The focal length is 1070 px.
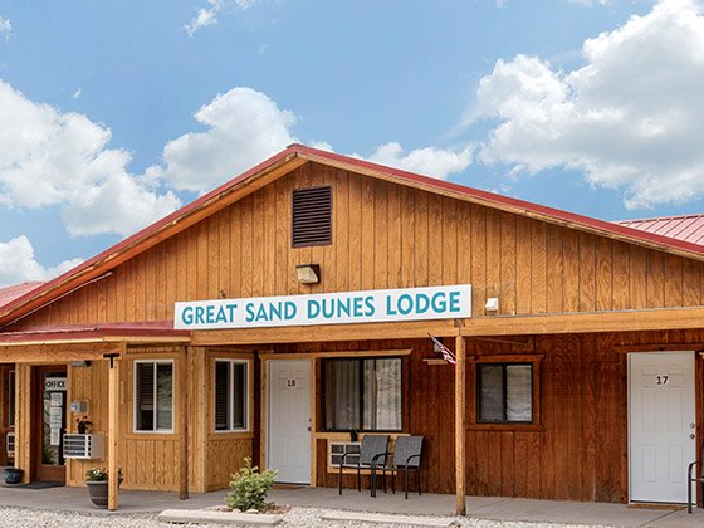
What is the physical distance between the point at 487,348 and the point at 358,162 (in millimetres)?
2849

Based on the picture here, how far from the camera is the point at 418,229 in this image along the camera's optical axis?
1146cm

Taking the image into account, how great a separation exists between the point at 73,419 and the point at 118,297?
79.6 inches

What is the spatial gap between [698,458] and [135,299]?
22.9ft

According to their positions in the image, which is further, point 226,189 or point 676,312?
point 226,189

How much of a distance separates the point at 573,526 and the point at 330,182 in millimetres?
4626

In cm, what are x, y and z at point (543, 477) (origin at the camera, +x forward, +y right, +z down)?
(1231, 222, 246)

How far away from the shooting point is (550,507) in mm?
11600

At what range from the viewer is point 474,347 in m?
12.8

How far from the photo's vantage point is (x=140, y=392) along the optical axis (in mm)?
14053

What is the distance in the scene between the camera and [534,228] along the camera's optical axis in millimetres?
10796

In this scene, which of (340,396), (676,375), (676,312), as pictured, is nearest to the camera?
(676,312)

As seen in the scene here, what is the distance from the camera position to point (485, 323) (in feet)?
35.8

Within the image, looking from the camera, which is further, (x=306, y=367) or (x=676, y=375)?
(x=306, y=367)

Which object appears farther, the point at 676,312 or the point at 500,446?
the point at 500,446

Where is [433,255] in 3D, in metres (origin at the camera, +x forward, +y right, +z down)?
(11.33, 0.86, -0.09)

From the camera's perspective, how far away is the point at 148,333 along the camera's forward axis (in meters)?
12.1

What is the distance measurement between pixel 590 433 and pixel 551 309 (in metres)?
2.17

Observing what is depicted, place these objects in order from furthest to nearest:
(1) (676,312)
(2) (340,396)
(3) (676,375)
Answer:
(2) (340,396), (3) (676,375), (1) (676,312)

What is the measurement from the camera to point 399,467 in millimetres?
12880

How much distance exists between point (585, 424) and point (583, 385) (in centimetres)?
44

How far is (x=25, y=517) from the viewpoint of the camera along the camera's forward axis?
1167 centimetres

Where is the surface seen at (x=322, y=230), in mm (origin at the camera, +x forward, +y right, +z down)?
(12147, -334, -378)
